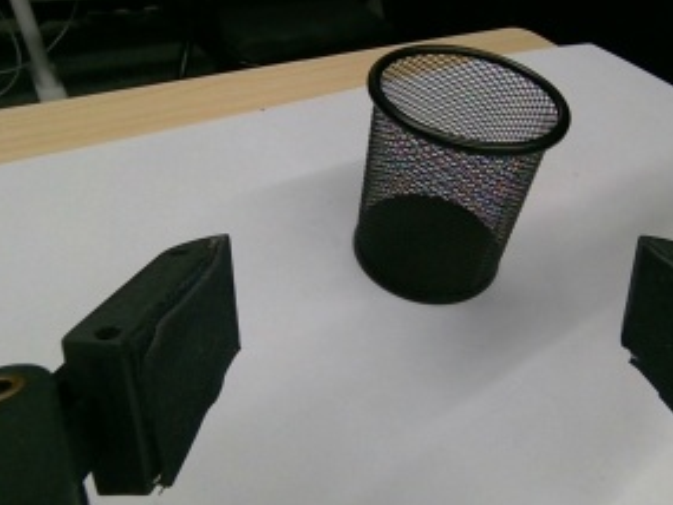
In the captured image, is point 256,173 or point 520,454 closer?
point 520,454

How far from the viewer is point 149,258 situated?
27.4 cm

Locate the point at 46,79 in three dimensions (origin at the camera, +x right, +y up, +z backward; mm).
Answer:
(-778, 469, -1496)

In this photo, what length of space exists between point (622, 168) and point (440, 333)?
0.749 feet

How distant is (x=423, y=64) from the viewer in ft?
0.819

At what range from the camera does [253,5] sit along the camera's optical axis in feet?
3.512

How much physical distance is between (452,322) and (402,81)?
0.397 feet

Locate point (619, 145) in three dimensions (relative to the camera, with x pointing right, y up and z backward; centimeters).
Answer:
(22.9, 8.7, -39.1)

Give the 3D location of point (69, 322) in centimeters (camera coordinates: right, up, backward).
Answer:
(-11.7, -3.1, -24.2)

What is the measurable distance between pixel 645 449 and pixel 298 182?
23.7 cm

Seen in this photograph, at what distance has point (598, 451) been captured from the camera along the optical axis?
0.682 ft

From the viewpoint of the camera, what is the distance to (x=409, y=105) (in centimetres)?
25.8

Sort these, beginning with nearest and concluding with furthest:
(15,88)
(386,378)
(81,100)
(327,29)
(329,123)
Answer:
1. (386,378)
2. (329,123)
3. (81,100)
4. (327,29)
5. (15,88)

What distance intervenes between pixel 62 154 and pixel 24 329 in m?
0.133

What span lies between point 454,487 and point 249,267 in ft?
0.480

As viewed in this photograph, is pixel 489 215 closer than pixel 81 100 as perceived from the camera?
Yes

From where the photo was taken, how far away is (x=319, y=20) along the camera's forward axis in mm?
1057

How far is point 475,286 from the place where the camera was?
10.30 inches

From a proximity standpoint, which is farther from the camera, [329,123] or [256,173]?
[329,123]

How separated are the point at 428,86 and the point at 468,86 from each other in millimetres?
21

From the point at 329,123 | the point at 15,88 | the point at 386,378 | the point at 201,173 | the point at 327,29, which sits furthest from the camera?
the point at 15,88

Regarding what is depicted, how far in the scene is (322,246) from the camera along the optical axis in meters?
0.288

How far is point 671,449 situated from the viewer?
21.0 centimetres
